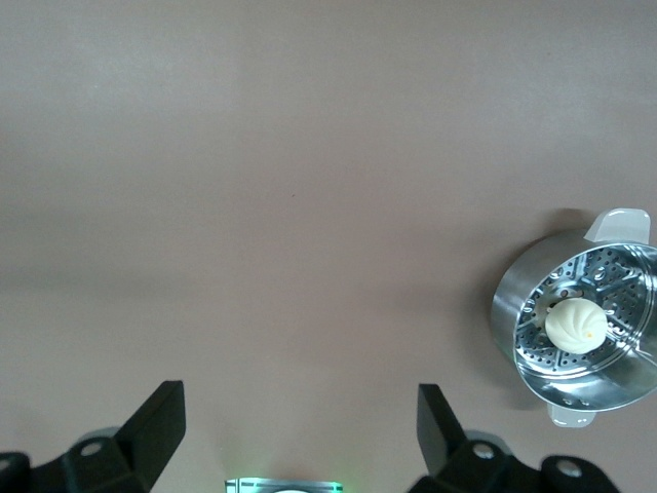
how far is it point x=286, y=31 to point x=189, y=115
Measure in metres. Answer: 0.16m
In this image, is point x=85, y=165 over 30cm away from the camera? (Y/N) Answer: Y
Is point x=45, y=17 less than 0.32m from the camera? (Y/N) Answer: N
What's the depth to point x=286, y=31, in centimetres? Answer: 48cm
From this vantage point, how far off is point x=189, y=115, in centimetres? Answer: 50cm
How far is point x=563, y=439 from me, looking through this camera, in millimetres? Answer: 644mm
